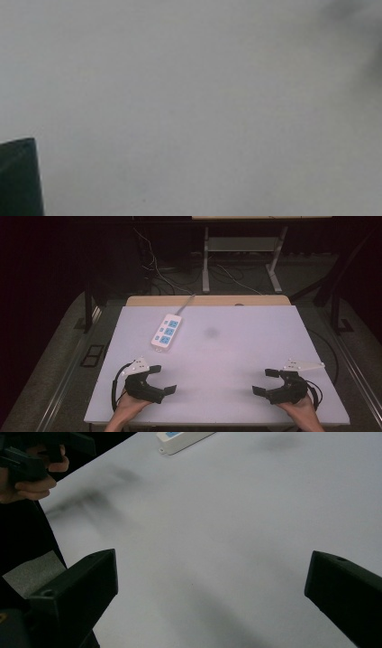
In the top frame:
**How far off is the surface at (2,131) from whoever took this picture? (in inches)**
8 in

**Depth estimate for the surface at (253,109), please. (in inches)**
10 in

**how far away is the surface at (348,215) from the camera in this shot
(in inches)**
8 in

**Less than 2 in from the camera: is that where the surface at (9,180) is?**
No

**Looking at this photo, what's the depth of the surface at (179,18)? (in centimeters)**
31 cm

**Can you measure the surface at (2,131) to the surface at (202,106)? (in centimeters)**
11 cm

